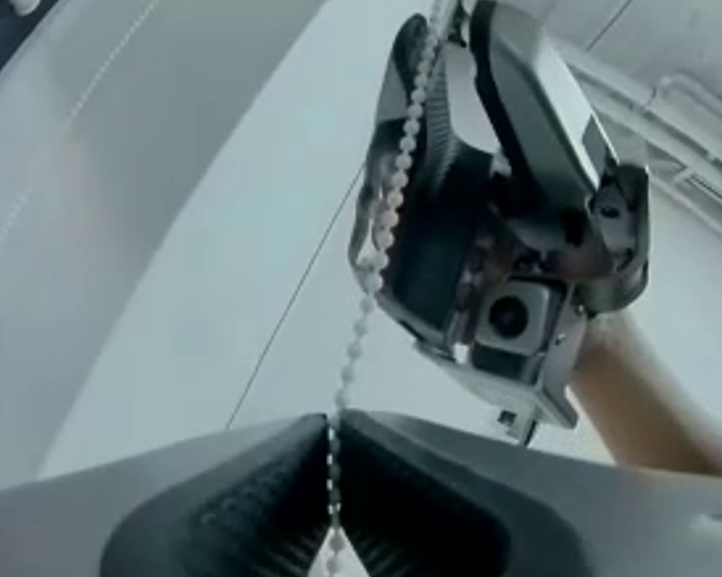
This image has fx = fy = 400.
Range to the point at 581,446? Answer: 185.7 cm
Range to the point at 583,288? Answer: 16.4 cm
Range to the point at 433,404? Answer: 182.7 cm
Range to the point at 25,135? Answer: 22.5 cm
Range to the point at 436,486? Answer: 7.4 cm
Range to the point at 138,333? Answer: 25.5 cm
